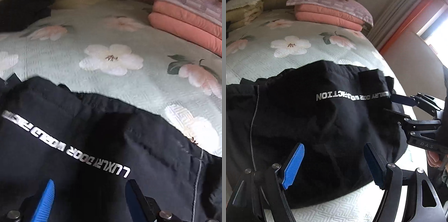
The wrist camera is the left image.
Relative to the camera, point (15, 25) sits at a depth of 68.3 centimetres.
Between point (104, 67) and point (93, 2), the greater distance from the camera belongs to point (93, 2).
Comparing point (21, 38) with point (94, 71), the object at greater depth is point (21, 38).
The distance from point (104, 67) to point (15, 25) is 58.7 centimetres.
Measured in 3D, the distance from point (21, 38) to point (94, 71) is 40.8 centimetres.
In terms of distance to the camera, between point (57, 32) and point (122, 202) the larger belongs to point (57, 32).
